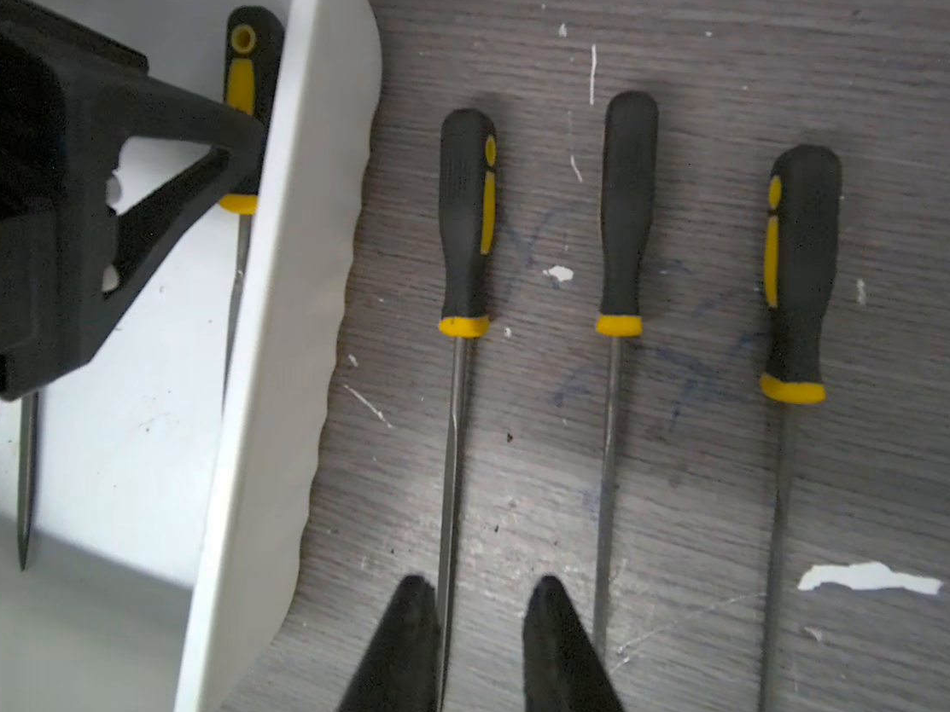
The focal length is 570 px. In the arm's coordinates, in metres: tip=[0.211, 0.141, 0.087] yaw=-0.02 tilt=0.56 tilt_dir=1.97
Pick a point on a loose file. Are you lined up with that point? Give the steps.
Loose file: pixel (467, 221)
Going straight down, the gripper lands at: (559, 473)
Gap right in the picture ≈ -0.022 m
Gap up in the picture ≈ 0.068 m
Picture right, in the arm's axes = (cos(yaw), sin(yaw)) = (cos(-0.02), sin(-0.02)) = (1.000, -0.020)
Picture up, in the arm's axes = (-sin(yaw), cos(yaw)) = (0.020, 1.000)
Move = gap right * picture right + gap up * picture up = -0.022 * (1.000, -0.020) + 0.068 * (0.020, 1.000) = (-0.021, 0.068) m
Target = tip + move = (0.211, 0.141) + (-0.021, 0.068) = (0.190, 0.209) m
Distance to move = sqrt((-0.021)^2 + 0.068^2) = 0.071 m
Lined up (within 0.02 m)? 0.071 >= 0.02, so no
